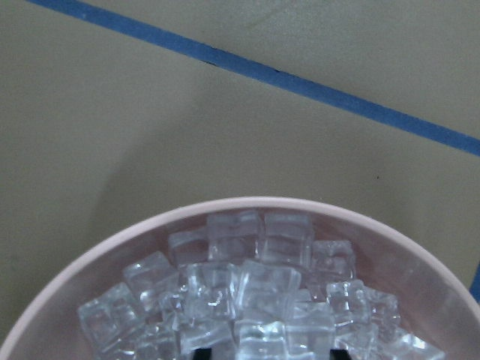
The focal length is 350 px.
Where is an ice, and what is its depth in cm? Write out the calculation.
Pixel: (235, 234)
Endpoints: (209, 239), (262, 236)
Size in the image = sqrt((262 - 209)^2 + (239 - 236)^2) = 53 px
Real size: about 2.5 cm
Depth = focal length * real size / size in the image = 350 * 2.5 / 53 = 16.5 cm
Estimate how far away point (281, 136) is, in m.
0.215
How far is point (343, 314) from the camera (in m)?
0.166
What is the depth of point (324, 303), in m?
0.165
